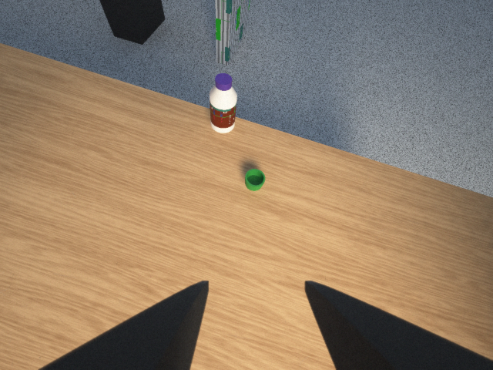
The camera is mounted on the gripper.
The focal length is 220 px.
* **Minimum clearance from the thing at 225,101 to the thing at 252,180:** 11.4 cm
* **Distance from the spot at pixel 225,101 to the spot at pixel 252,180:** 15.6 cm
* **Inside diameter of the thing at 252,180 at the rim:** 3.2 cm
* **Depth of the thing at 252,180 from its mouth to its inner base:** 1.7 cm
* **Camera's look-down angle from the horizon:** 63°
